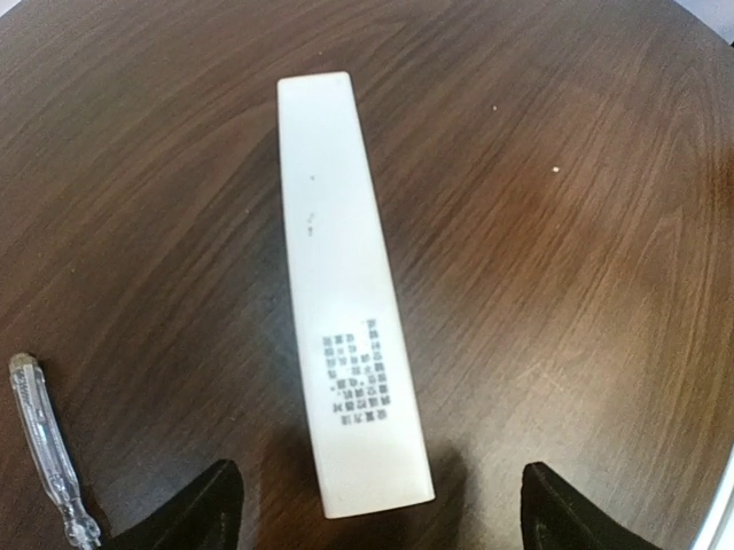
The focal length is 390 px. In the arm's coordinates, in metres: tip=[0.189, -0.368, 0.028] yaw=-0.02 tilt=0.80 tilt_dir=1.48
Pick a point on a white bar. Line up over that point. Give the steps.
White bar: pixel (368, 446)
Spot straight below the gripper: (381, 486)
Error right in the picture ≈ -0.004 m
Error up in the picture ≈ 0.011 m
Picture right, in the arm's axes = (cos(yaw), sin(yaw)) = (cos(-0.02), sin(-0.02)) = (1.000, -0.020)
Picture up, in the arm's axes = (-sin(yaw), cos(yaw)) = (0.020, 1.000)
Move = error right · picture right + error up · picture up = -0.004 · (1.000, -0.020) + 0.011 · (0.020, 1.000) = (-0.004, 0.011) m
Goal = tip + move = (0.189, -0.368) + (-0.004, 0.011) = (0.185, -0.357) m
Distance to move = √((-0.004)² + 0.011²) = 0.012 m
Already lined up (within 0.02 m)? 0.012 < 0.02, so yes
